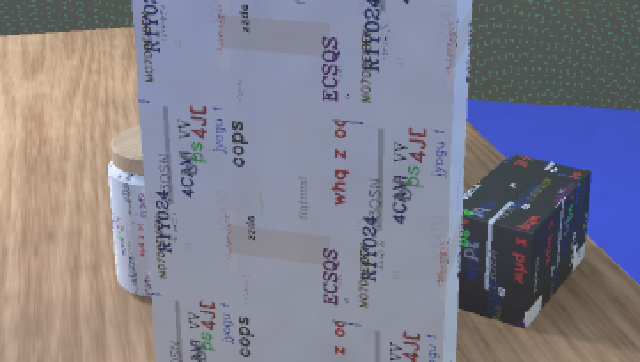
The range from the camera to the box seen at (304, 139) is fifty-nine centimetres.
Between the spot at (41, 45) and the spot at (343, 277), the one lying at greater depth is the spot at (41, 45).
The range from the camera to the spot at (130, 62) is one hundred twenty-nine centimetres.
The camera sees the spot at (335, 231) at a depth of sixty-one centimetres.
A string stretched from the box seen at (304, 139) to the spot at (41, 45) would measure eighty-six centimetres.
